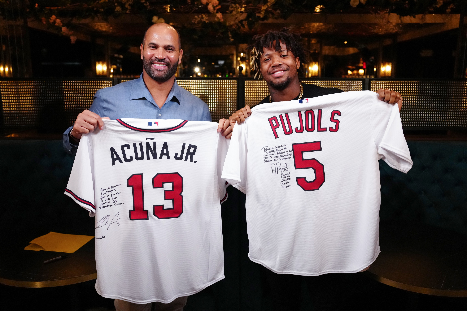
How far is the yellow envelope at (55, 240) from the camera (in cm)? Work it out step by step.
Edge pixels: (24, 249), (93, 236)
True span across the view ≈ 39.4 cm
Span in pixels = √((93 - 24)² + (249 - 236)²) = 70 px
Focal length ≈ 320 px
Distance from the camera = focal length × true span / span in pixels = 320 × 39.4 / 70 = 180.1 cm
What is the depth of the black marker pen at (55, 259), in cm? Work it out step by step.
Edge pixels: (43, 263), (67, 255)
True span across the view ≈ 12.9 cm
Span in pixels = √((67 - 43)² + (263 - 255)²) = 25 px
Distance from the camera = focal length × true span / span in pixels = 320 × 12.9 / 25 = 165.1 cm
